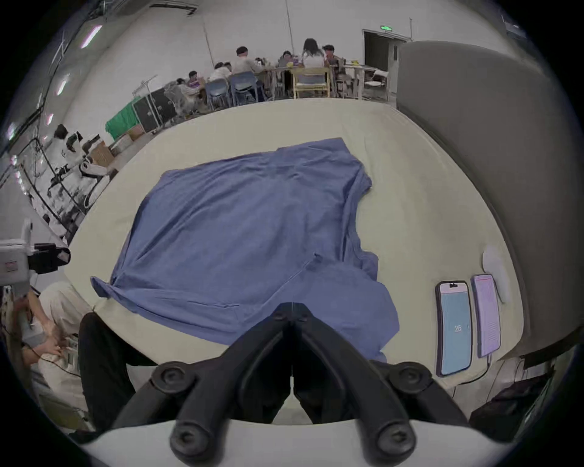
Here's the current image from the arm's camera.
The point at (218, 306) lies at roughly 24.2 cm from the camera.
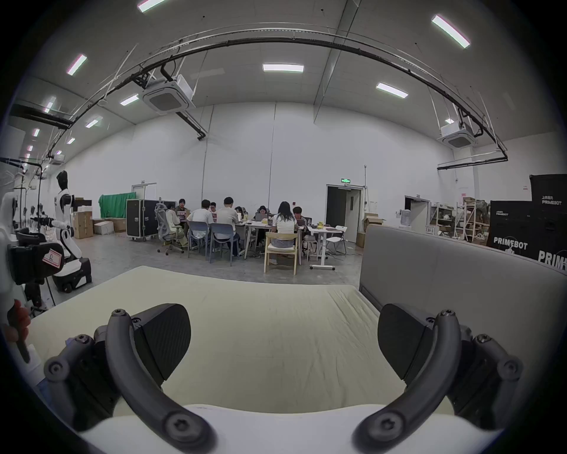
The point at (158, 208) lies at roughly 310.3 cm from the camera.
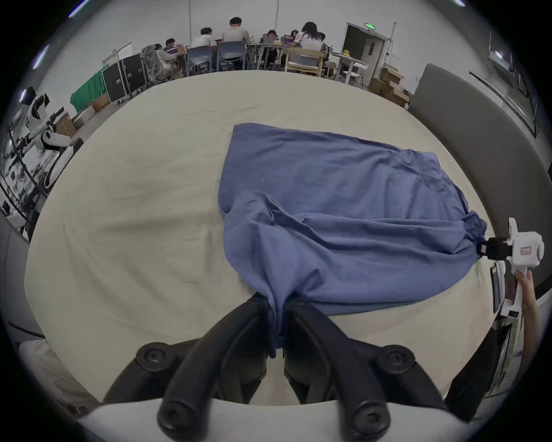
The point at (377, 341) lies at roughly 14.7 cm from the camera.
